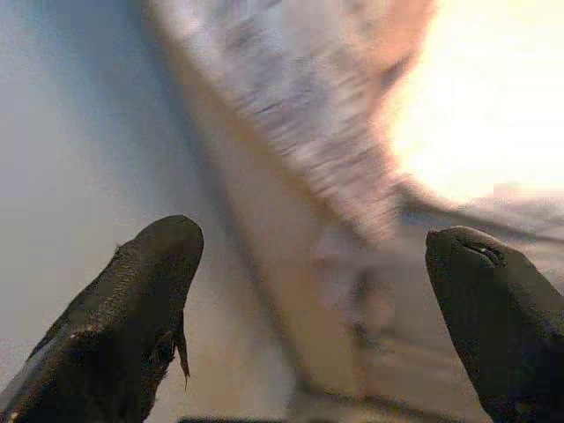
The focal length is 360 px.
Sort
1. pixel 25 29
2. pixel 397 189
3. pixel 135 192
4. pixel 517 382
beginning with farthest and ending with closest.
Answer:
pixel 397 189, pixel 135 192, pixel 25 29, pixel 517 382

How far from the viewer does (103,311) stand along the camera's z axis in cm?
6.2

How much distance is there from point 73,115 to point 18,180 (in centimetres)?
6.1

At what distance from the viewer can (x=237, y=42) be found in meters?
0.241

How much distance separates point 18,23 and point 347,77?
229mm

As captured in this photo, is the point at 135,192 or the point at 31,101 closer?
the point at 31,101

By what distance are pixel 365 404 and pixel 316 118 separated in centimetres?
78.3

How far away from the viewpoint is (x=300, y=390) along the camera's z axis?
2.758ft

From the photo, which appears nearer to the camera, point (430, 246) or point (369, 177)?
point (430, 246)

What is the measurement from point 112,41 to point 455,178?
1.139 ft

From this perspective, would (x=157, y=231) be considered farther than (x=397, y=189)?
No

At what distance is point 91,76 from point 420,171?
327 millimetres

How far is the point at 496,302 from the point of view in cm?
7.1

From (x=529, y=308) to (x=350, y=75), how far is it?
0.268 metres

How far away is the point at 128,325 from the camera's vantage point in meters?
0.063

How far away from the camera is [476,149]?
1.331ft

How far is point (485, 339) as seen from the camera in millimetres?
75

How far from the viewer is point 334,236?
351 mm

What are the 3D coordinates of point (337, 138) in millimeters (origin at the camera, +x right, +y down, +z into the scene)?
(46, -62, 298)

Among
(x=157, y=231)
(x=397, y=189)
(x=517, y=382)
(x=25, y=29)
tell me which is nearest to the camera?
(x=517, y=382)

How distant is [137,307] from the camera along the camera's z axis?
66 mm

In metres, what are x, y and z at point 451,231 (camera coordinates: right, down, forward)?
(0.044, 0.005, 0.093)

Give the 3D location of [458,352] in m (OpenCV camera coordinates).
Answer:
(0.042, 0.033, 0.086)
